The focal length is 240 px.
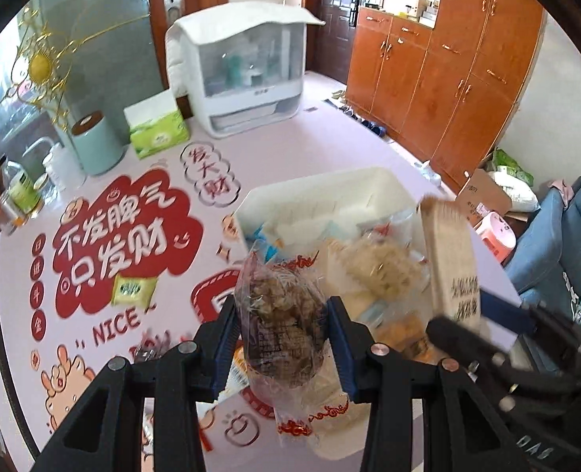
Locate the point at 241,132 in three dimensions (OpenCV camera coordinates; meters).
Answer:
(-0.109, -0.238, 0.516)

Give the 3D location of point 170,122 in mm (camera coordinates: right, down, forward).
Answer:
(-261, -253, 447)

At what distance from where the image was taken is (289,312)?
9.1cm

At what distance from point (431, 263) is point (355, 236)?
259 millimetres

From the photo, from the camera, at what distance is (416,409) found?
18.9 centimetres

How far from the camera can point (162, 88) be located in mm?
489

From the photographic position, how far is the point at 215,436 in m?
0.206

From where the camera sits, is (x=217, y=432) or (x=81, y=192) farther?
(x=81, y=192)

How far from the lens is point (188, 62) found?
0.364m

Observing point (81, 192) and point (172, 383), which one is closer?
point (172, 383)

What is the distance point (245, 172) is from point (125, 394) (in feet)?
1.407

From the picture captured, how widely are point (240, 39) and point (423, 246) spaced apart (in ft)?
1.580

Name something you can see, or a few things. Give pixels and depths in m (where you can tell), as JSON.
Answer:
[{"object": "green tissue box", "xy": [158, 131], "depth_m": 0.440}, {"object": "mint canister", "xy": [93, 143], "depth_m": 0.371}, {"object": "white cup cabinet", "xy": [242, 71], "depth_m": 0.407}, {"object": "white bin", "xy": [313, 183], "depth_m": 0.328}, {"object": "round pink table", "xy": [322, 138], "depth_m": 0.518}, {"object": "clear wrapped brown nut snack", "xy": [281, 321]}]

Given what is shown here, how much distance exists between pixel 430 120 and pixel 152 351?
1.942m

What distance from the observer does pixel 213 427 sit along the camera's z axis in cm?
21.3

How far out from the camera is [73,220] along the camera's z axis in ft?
1.185

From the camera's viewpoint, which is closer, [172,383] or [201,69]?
[172,383]

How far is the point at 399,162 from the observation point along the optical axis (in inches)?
19.52
